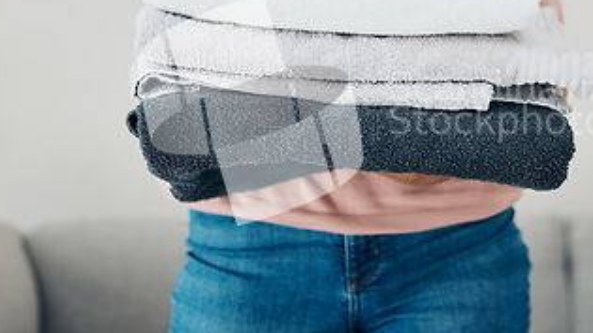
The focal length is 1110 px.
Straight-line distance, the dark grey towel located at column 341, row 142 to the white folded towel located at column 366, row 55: 77 millimetres.
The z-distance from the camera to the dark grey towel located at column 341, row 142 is 948 millimetres.
